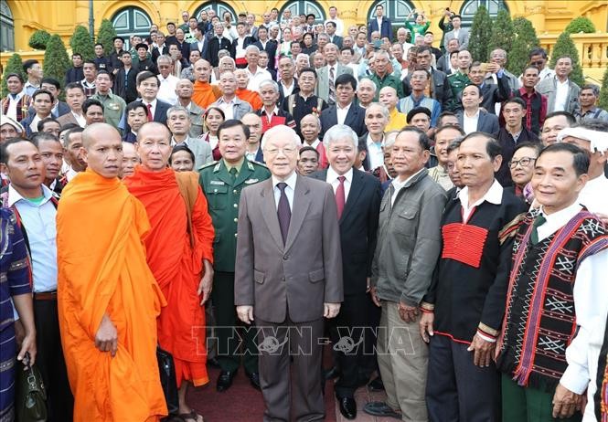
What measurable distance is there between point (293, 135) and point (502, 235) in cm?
148

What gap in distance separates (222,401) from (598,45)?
565 inches

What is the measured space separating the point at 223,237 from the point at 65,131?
1869 mm

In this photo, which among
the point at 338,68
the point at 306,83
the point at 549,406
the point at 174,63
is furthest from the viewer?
the point at 174,63

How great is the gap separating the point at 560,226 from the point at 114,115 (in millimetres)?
6560

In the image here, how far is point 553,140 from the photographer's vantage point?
4.46 meters

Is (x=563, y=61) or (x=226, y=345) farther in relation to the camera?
(x=563, y=61)

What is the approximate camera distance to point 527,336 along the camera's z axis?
276 cm

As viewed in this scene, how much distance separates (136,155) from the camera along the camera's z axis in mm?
4332

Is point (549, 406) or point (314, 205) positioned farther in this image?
point (314, 205)

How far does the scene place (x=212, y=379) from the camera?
4.45m

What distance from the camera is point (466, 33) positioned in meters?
14.0

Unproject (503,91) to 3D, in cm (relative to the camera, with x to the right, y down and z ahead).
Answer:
(314, -188, 815)

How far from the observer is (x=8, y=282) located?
2844 mm

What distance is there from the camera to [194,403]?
162 inches

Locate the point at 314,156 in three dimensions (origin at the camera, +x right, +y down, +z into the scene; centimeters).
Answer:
(10, -51, 483)

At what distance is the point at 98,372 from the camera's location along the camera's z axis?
321 centimetres

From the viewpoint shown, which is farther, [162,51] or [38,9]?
[38,9]

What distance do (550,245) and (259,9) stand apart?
939 inches

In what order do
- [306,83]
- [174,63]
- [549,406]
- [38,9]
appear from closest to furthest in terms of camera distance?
[549,406]
[306,83]
[174,63]
[38,9]

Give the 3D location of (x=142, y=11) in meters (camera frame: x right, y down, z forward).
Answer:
(-8.02, -9.90, 25.64)

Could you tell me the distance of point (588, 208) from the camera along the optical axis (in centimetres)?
283

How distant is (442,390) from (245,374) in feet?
5.90
